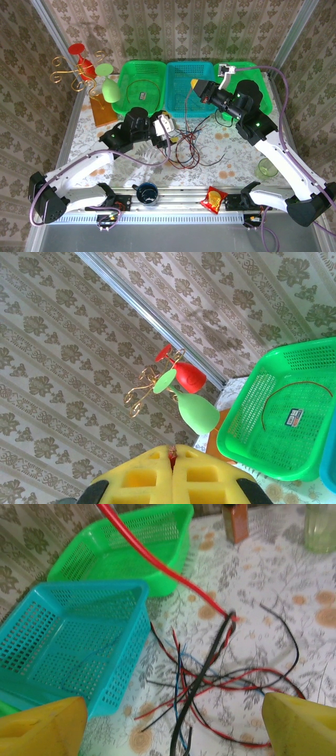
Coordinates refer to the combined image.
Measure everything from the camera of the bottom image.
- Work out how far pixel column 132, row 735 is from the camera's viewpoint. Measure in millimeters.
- 334 millimeters
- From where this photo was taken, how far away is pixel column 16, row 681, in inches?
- 17.8 inches
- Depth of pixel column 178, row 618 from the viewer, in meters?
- 0.433 meters
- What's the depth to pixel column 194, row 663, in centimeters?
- 36.4 centimeters
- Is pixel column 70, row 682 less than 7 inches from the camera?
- no
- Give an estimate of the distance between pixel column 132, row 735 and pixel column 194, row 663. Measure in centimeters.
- 15.8 centimeters
